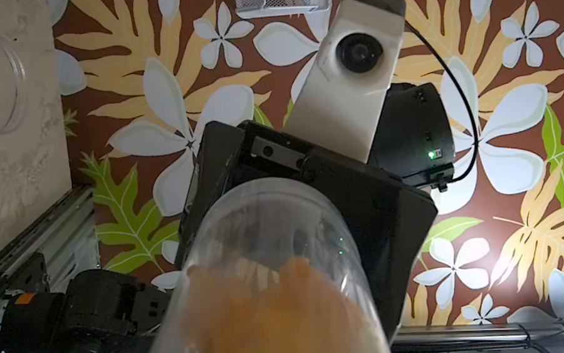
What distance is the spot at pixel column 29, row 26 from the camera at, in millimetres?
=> approx. 539 millimeters
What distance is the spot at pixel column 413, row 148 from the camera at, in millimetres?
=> approx. 290 millimeters
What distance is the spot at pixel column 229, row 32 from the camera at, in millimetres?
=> approx. 683 millimeters
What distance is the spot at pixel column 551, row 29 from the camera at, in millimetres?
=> approx. 710 millimeters
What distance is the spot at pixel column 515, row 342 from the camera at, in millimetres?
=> approx. 845 millimeters
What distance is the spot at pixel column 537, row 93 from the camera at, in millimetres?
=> approx. 738 millimeters
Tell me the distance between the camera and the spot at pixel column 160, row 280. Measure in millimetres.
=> approx. 803 millimeters
